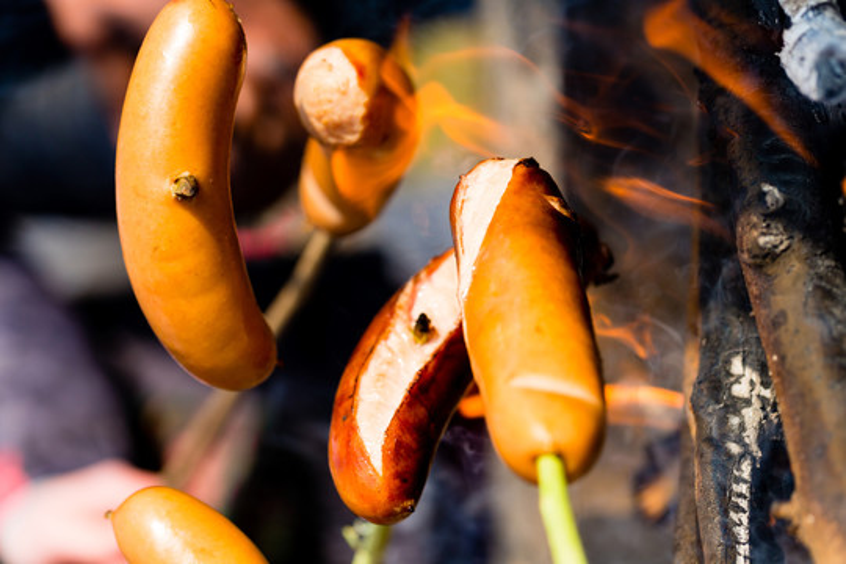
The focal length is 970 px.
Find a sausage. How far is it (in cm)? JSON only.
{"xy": [528, 315], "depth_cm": 27.5}
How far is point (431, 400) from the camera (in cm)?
34.5
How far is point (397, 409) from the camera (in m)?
0.337
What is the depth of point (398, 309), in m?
0.363
